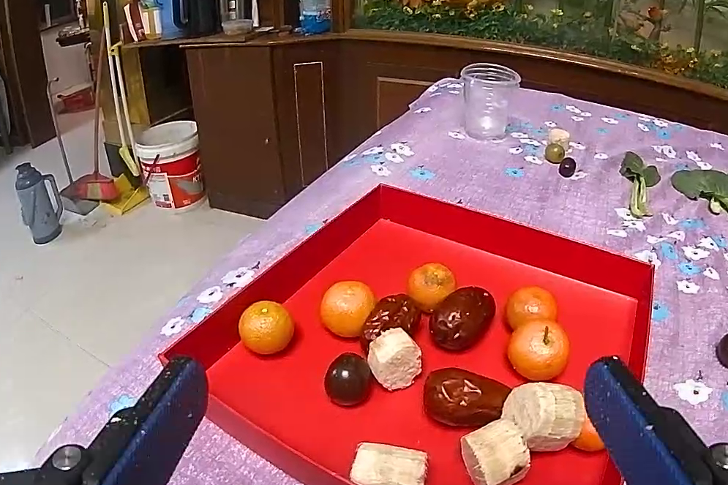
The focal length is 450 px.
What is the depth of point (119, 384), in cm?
22.2
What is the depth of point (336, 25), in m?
1.455
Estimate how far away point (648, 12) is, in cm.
115.9
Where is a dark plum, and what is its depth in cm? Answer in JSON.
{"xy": [347, 379], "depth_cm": 22.5}
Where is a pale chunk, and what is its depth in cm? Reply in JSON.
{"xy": [559, 135], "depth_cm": 54.2}
